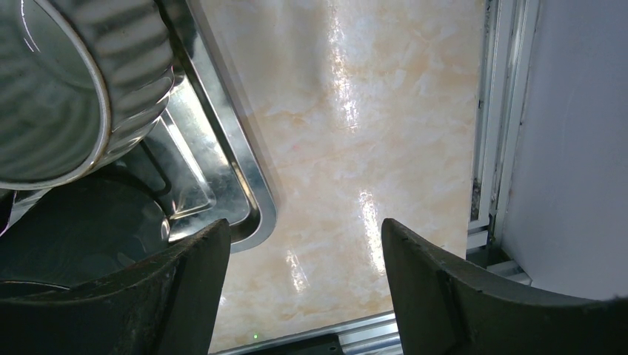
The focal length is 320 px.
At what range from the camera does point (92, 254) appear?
0.164 metres

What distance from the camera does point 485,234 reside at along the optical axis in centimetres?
32.6

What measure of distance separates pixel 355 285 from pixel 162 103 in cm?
24.7

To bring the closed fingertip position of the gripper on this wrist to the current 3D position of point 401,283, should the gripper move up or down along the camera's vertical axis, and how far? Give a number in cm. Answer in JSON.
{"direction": "down", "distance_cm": 1.8}

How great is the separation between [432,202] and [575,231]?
0.129m

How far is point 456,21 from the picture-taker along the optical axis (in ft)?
0.609

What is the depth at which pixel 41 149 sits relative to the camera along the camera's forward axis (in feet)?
0.498

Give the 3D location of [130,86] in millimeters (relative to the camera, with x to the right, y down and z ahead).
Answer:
(-69, -35, 118)

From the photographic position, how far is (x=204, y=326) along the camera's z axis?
109 mm

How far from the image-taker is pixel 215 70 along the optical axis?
0.178 metres

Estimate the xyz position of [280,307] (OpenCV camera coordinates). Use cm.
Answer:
(-3.5, 13.0, 32.4)

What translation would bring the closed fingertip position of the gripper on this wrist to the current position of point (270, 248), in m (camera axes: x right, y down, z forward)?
(-0.033, 0.038, 0.126)

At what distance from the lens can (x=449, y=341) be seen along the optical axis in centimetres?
7.8

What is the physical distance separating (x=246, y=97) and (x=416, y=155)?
128mm

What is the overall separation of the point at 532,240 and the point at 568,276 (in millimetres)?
45

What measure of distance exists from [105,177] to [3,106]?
0.224ft

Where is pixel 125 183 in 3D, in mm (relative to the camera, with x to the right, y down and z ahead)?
(-128, 2, 216)

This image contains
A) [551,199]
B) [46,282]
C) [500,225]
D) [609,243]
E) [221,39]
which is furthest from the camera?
[500,225]

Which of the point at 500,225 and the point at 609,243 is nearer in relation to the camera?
the point at 609,243

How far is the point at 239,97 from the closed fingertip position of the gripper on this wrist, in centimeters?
9.5

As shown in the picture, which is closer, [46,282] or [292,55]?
[46,282]

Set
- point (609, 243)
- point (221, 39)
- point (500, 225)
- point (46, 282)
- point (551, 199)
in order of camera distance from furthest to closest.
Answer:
point (500, 225), point (551, 199), point (609, 243), point (221, 39), point (46, 282)

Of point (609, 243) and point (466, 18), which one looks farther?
point (609, 243)

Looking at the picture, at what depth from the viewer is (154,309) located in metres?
0.074

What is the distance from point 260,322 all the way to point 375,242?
154mm

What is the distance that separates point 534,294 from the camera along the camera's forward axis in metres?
0.065

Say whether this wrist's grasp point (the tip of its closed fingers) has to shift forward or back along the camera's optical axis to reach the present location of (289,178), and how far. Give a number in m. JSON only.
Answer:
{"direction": "forward", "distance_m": 0.086}
